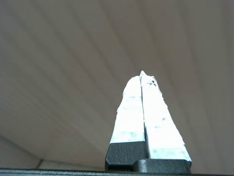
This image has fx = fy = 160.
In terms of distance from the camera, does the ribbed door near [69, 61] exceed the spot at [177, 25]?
yes
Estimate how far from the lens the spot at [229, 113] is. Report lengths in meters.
approx. 0.307 meters
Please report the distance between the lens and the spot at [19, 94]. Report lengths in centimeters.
approx. 54.2 centimeters
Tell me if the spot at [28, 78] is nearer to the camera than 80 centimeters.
yes
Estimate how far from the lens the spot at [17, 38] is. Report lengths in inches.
approx. 14.0 inches
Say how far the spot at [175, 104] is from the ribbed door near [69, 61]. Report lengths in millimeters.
approx. 255 millimeters
